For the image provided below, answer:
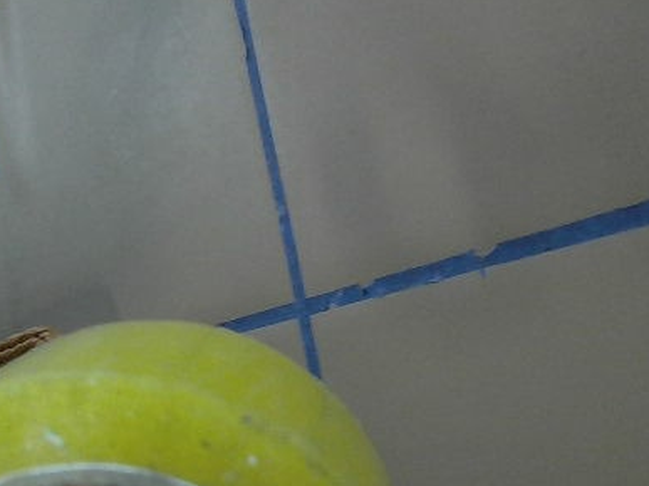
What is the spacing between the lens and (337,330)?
0.445 meters

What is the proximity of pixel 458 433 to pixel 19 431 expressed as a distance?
30.8 centimetres

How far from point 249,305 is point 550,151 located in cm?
22.7

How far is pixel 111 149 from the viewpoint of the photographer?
613 mm

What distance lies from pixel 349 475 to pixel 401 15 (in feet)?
1.087

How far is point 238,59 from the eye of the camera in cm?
50.0

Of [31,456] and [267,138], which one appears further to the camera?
[267,138]

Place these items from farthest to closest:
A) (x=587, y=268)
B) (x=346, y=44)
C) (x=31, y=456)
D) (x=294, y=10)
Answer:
(x=294, y=10), (x=346, y=44), (x=587, y=268), (x=31, y=456)

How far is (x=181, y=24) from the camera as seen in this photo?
21.40 inches

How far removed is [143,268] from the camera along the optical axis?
0.586 metres

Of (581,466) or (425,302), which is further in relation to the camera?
(425,302)

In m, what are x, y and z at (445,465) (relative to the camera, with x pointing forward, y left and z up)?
(0.395, -0.060, -0.111)

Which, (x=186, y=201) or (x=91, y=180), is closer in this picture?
(x=186, y=201)

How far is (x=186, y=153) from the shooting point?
542 millimetres

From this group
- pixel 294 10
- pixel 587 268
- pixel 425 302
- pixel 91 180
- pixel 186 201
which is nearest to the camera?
pixel 587 268

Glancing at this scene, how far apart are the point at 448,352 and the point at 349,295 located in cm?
7.1

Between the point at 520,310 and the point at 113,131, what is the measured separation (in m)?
0.378

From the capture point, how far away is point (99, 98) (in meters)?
0.624

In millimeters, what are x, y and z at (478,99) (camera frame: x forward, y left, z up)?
(375, -75, 70)

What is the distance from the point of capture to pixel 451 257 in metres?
0.388

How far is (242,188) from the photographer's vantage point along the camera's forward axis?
0.501m

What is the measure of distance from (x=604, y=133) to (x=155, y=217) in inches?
13.52

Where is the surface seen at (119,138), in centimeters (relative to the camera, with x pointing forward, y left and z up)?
(60.5, 16.1, 8.3)
